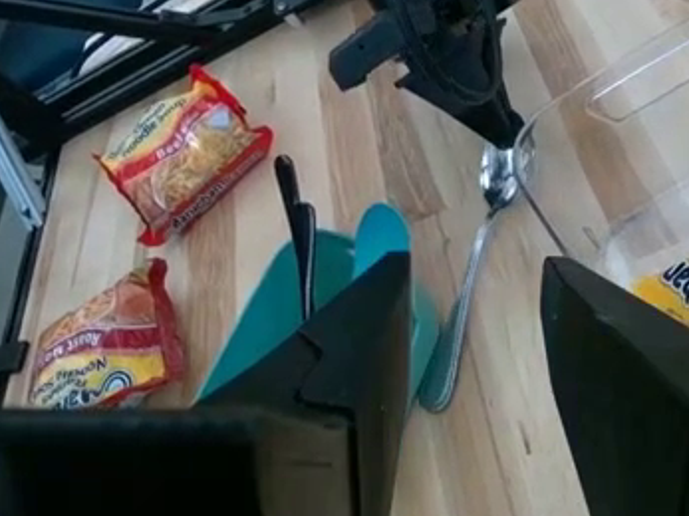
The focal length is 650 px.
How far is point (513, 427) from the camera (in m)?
0.334
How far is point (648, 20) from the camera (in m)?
0.438
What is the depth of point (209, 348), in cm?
45.6
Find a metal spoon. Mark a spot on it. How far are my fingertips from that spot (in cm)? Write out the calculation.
Where the fingertips would meet: at (481, 280), depth ≈ 10.9 cm
Metal spoon: at (501, 159), depth ≈ 41.5 cm
Ahead = object depth - fingertip depth = 41.5 - 10.9 = 30.6 cm
Right of the fingertips ≈ 4.3 cm
Down from the fingertips ≈ -2.6 cm
Total distance = √(ahead² + right² + down²) = √(30.6² + 4.3² + (-2.6)²) = 31.0 cm
